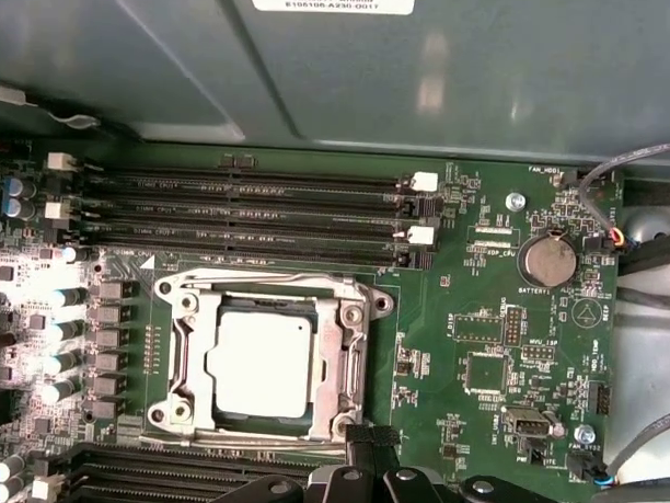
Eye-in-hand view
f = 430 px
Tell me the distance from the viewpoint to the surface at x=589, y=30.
About 8.3 centimeters.
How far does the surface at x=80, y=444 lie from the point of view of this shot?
About 18.9 centimeters.
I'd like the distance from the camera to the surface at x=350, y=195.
About 18.2 centimeters.
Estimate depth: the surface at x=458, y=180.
About 18.2 centimeters.
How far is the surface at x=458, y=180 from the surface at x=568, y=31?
About 9.9 centimeters.
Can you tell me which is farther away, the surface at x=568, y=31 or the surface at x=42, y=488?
The surface at x=42, y=488.
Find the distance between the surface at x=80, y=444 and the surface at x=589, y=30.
About 23.2 centimeters.
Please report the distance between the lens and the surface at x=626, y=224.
About 19.2 centimeters.
